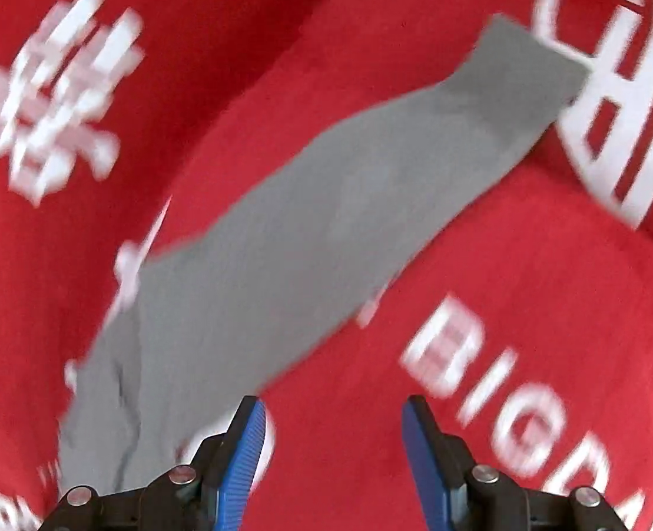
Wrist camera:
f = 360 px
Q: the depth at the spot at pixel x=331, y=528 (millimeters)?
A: I'd estimate 143 mm.
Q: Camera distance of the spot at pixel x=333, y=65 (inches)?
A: It's 10.6 in away.
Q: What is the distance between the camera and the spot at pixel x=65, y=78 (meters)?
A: Around 0.231 m.
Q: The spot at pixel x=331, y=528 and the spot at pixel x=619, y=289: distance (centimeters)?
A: They're about 18.6 cm apart.
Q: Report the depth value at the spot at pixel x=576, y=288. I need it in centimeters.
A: 14.1 cm from the camera.
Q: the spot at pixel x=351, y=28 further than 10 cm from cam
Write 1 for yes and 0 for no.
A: 1
